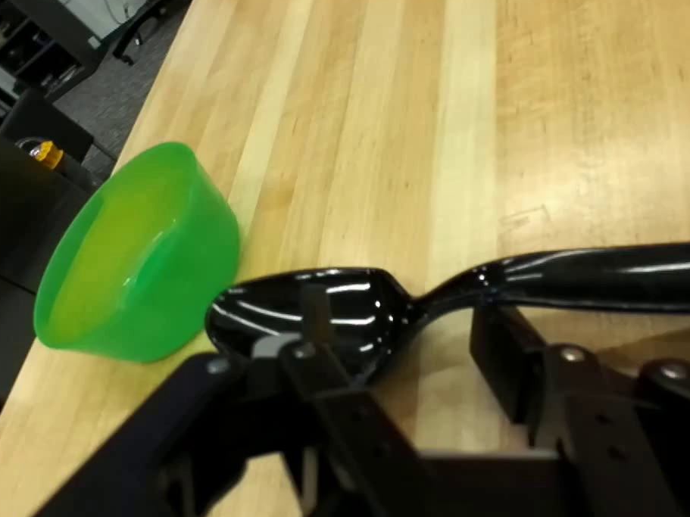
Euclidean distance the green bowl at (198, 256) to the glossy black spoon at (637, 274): 17.8 cm
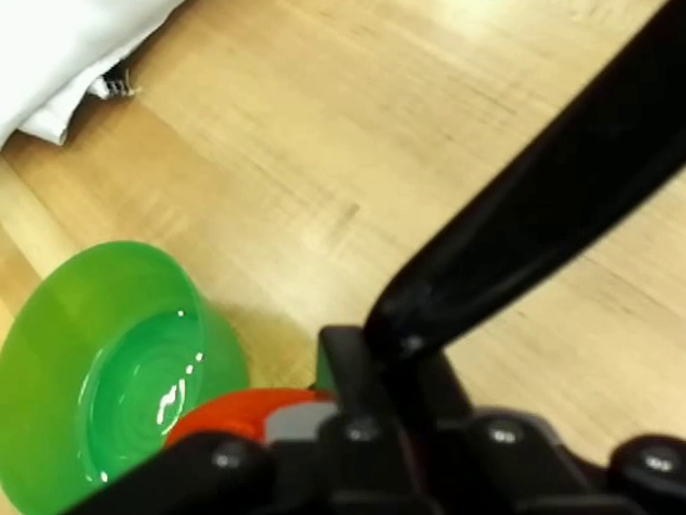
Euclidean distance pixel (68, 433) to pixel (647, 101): 35.2 cm
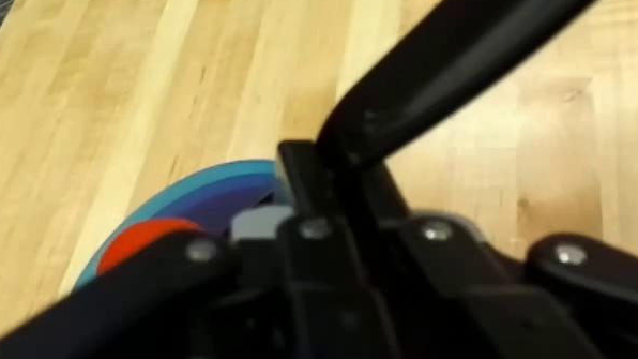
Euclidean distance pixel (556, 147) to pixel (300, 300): 21.6 cm
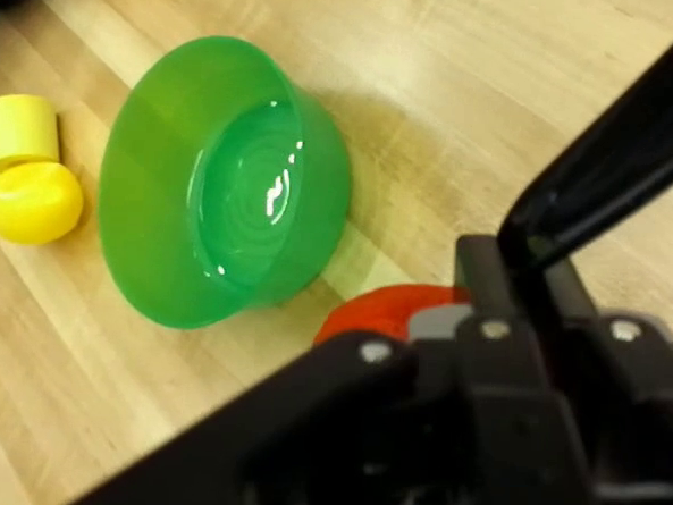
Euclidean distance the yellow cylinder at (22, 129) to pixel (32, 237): 6.1 cm
